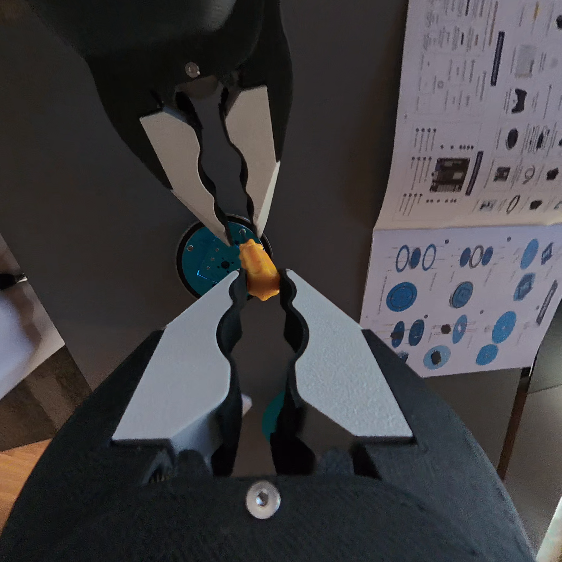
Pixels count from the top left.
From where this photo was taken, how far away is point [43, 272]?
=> Maybe 26.5 cm.
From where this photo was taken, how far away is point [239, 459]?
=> Maybe 40.0 cm.
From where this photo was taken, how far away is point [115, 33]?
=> Maybe 6.2 cm.
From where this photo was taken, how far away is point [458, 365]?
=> Maybe 41.8 cm.
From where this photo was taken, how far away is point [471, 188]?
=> Maybe 31.0 cm.
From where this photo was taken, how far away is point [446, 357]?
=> Maybe 40.8 cm.
